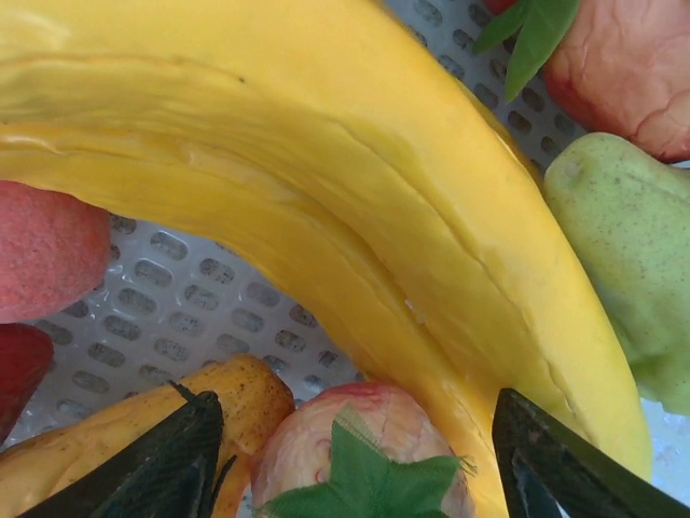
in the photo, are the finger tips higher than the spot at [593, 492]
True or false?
True
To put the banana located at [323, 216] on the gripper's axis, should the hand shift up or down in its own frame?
Up
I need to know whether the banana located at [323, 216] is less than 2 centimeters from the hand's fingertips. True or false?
False
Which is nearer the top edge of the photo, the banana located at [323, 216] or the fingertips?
The banana located at [323, 216]
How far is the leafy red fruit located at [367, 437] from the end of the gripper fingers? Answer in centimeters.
1.3 centimeters
